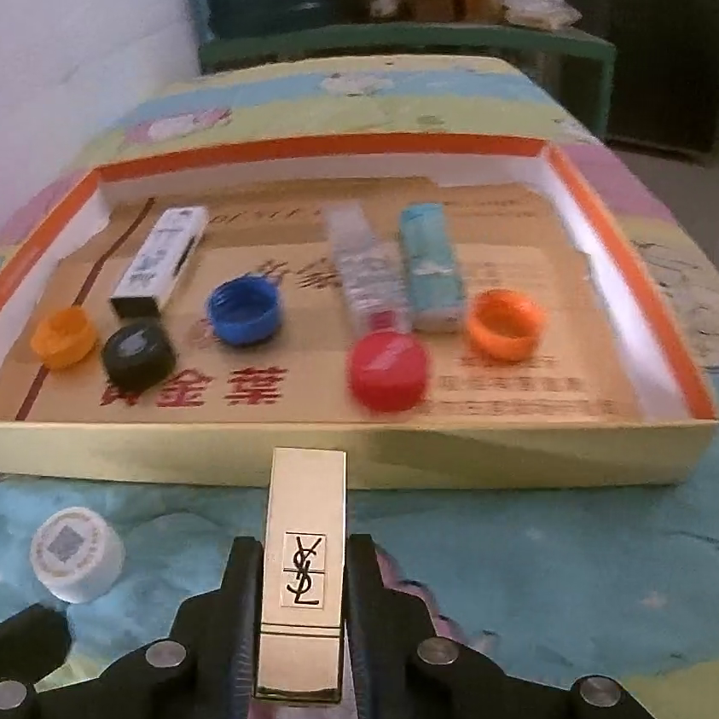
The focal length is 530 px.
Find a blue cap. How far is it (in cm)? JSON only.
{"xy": [244, 312], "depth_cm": 21.3}
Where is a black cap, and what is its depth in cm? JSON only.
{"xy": [137, 354], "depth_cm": 19.9}
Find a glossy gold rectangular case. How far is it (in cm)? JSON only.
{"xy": [304, 582], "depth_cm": 10.5}
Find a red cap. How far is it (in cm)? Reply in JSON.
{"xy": [389, 368], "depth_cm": 17.8}
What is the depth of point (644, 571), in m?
0.131
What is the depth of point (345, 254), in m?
0.213
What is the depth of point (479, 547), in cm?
14.4
